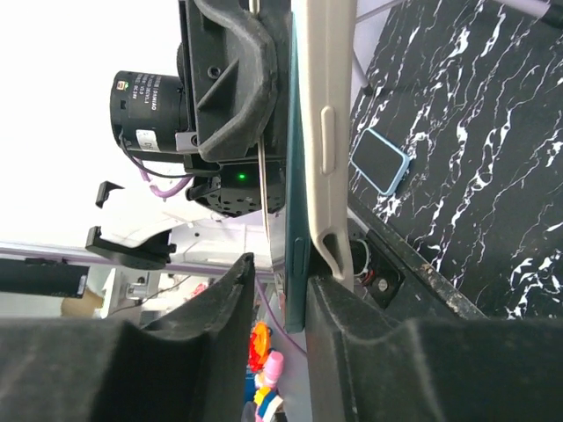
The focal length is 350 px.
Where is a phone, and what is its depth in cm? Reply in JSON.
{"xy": [382, 163], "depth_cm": 60.3}
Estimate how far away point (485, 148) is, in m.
0.430
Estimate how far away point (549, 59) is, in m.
0.374
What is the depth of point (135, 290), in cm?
98.4
